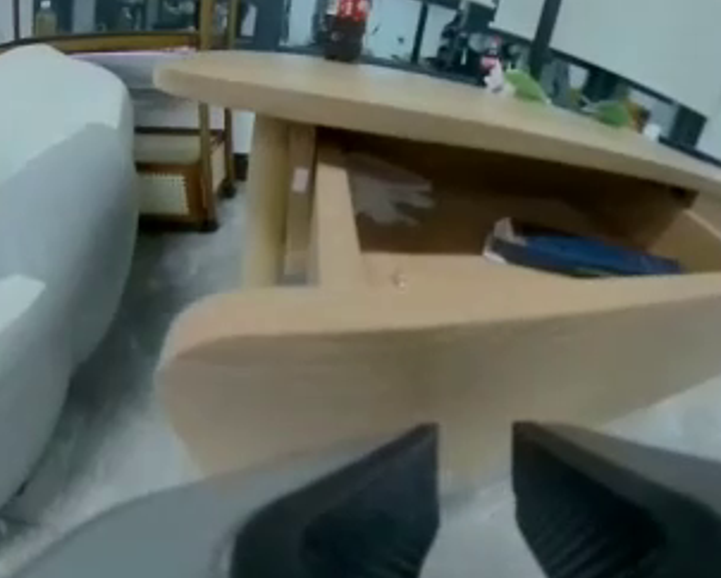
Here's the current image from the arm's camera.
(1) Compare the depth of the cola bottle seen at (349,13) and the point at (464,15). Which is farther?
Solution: point at (464,15)
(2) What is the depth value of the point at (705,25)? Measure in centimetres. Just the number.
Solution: 102.2
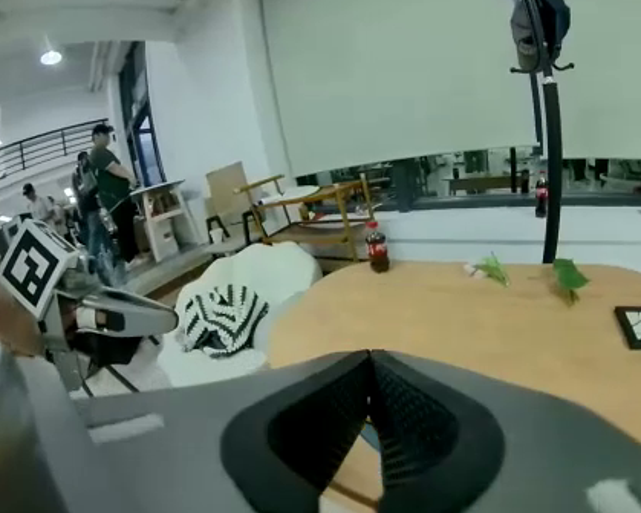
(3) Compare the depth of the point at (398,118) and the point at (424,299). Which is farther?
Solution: point at (398,118)
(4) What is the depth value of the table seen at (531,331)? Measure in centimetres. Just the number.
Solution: 31.1
